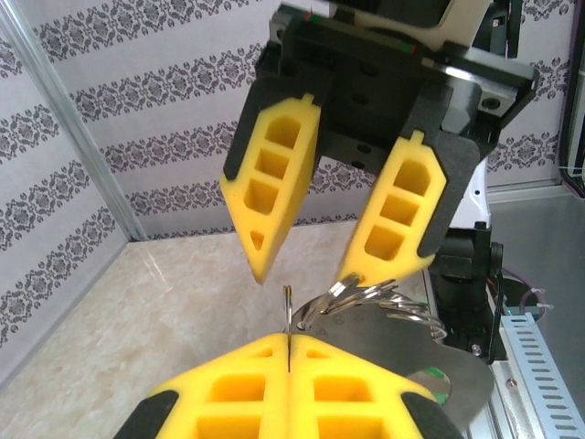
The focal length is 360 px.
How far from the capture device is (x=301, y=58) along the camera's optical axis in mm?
131

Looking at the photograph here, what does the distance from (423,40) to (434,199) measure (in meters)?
0.059

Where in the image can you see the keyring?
(466, 389)

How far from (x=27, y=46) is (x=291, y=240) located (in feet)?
2.200

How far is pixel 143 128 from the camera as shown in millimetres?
820

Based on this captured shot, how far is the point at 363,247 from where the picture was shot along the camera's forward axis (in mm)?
118

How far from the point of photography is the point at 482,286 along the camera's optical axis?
1.502 feet

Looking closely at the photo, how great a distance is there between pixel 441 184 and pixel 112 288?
81.1cm

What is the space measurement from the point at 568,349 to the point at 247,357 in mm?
511

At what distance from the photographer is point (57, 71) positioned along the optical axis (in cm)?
77.4

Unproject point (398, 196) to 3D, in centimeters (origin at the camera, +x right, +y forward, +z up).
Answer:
(3.7, 11.8, 0.9)

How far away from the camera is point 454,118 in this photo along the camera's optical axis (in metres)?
0.118

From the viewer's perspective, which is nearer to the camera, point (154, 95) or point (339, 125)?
point (339, 125)

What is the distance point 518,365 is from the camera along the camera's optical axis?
42.9 centimetres

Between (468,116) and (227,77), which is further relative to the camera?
(227,77)

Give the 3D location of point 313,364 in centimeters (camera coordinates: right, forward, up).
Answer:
(0.6, 7.5, -3.0)

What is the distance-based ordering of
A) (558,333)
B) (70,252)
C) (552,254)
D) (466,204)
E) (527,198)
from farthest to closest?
(70,252)
(527,198)
(552,254)
(558,333)
(466,204)

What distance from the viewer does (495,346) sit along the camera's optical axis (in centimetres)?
44.5
